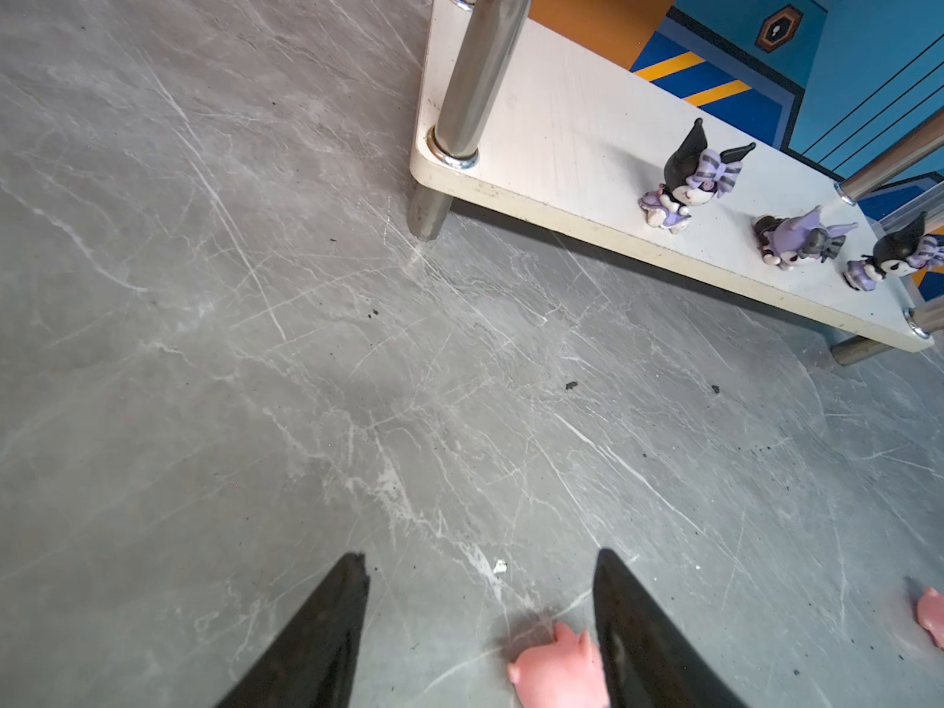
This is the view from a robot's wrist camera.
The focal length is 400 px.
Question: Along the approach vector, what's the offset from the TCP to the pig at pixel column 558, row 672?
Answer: 3.1 centimeters

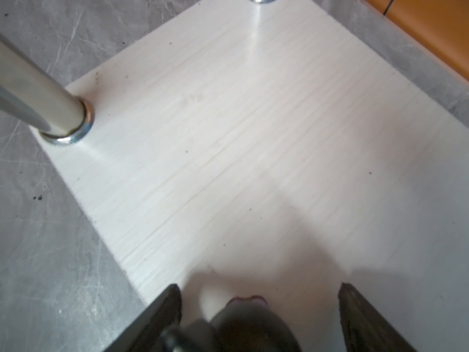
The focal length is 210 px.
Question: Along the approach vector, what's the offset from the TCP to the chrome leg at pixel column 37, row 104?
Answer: 4.0 centimeters

